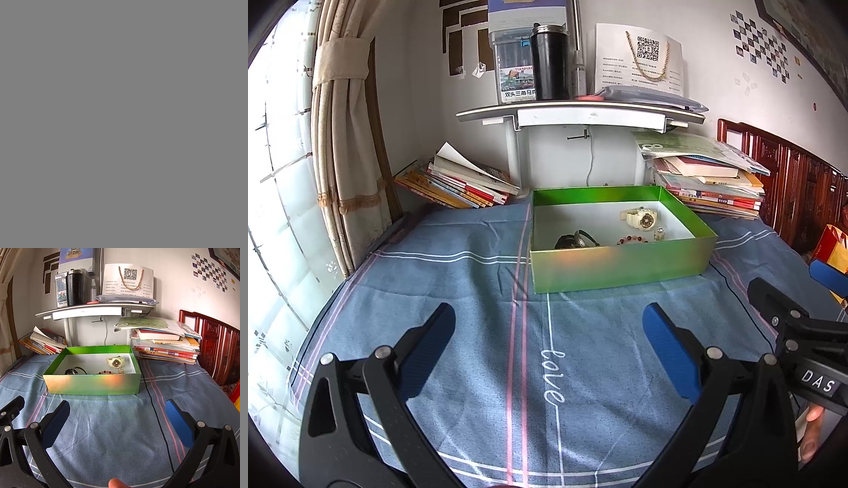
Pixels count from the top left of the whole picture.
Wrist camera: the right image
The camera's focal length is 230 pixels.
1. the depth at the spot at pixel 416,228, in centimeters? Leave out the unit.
49.4
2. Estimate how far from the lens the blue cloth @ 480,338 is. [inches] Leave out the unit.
9.7
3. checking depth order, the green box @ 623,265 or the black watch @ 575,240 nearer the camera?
green box
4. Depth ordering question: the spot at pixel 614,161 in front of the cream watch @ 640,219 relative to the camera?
No.
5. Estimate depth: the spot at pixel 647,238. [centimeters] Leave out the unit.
40.8
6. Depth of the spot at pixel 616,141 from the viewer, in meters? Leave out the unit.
0.608
